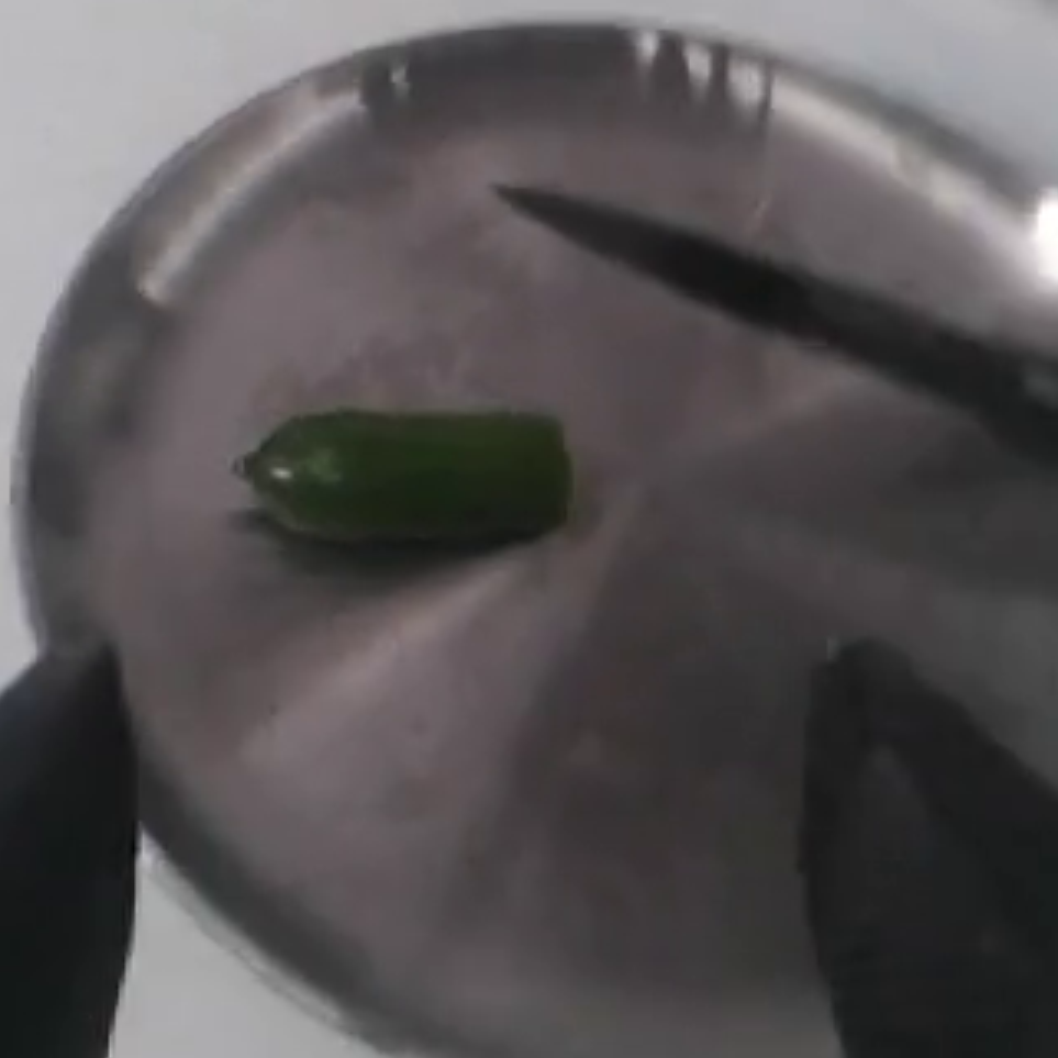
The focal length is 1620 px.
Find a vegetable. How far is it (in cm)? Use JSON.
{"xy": [410, 479], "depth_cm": 30.5}
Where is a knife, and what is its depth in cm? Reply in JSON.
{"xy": [888, 351], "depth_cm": 35.7}
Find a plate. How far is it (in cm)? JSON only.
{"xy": [397, 898], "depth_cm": 28.0}
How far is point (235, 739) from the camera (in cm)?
29.4
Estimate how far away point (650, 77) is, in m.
0.400
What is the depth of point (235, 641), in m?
0.305
